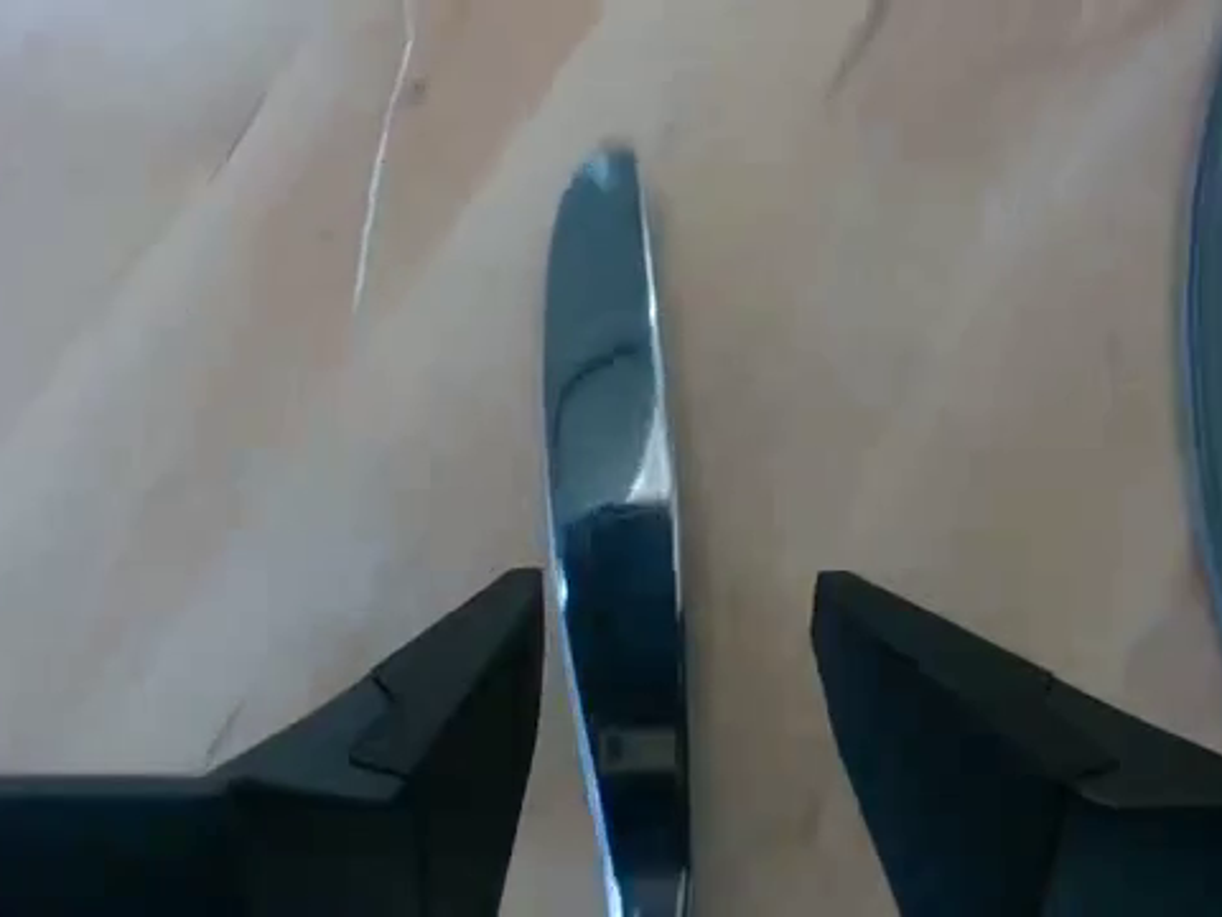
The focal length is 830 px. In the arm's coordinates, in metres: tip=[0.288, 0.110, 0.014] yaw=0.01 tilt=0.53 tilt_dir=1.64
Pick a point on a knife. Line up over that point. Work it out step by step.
Knife: at (617, 548)
Going straight down, the gripper lands at: (669, 611)
Error right in the image: about -0.008 m
Error up in the image: about 0.010 m
Image right, in the arm's axes = (cos(yaw), sin(yaw)) = (cos(0.01), sin(0.01)) = (1.000, 0.010)
Image up, in the arm's axes = (-sin(yaw), cos(yaw)) = (-0.010, 1.000)
Move = error right * image right + error up * image up = -0.008 * (1.000, 0.010) + 0.010 * (-0.010, 1.000) = (-0.008, 0.010) m
Target = tip + move = (0.288, 0.110) + (-0.008, 0.010) = (0.280, 0.120) m
Distance to move = sqrt((-0.008)^2 + 0.010^2) = 0.013 m
Lined up to begin with (within 0.02 m)? 0.013 < 0.02, so yes
